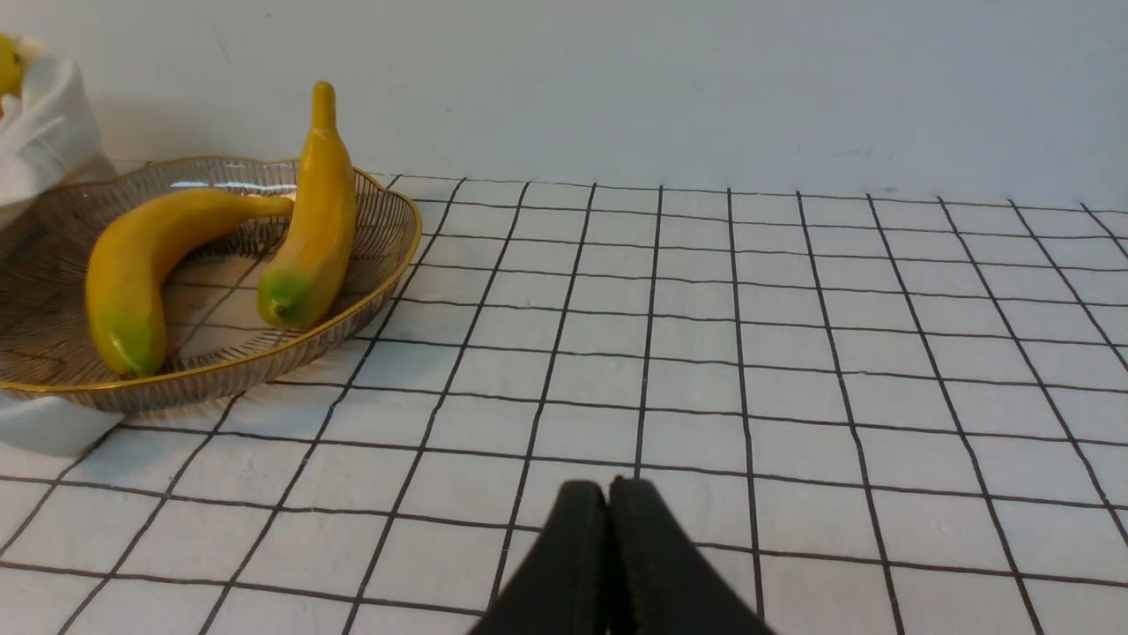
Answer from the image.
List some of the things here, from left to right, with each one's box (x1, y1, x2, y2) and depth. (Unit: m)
- white cloth: [0, 39, 122, 456]; 0.443 m
- brown wicker basket: [0, 157, 421, 412]; 0.412 m
- yellow banana: [85, 188, 293, 378]; 0.408 m
- yellow banana: [257, 81, 357, 328]; 0.405 m

